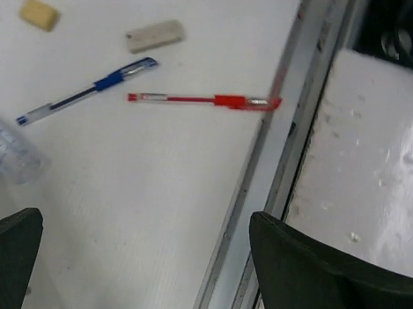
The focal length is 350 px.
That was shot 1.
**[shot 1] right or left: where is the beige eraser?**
left

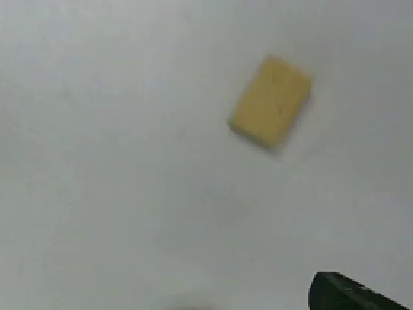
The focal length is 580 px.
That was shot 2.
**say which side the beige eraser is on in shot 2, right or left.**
right

